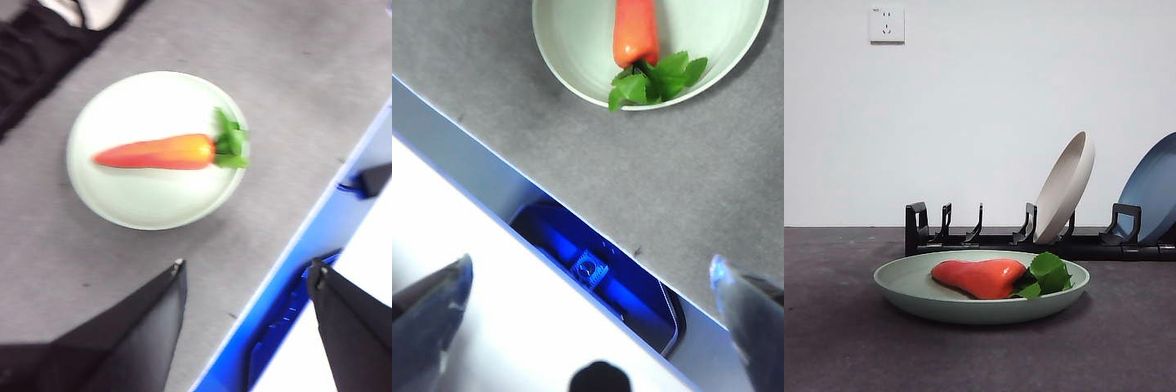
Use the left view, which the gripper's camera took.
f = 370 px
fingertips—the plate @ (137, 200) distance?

Approximately 31.6 centimetres.

